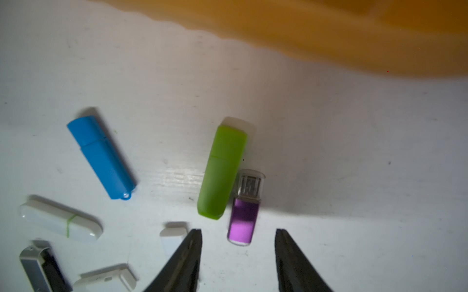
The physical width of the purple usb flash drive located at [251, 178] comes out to 0.016 m.
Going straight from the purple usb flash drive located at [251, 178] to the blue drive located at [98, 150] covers 0.094 m.
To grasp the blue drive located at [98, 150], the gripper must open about 0.017 m.
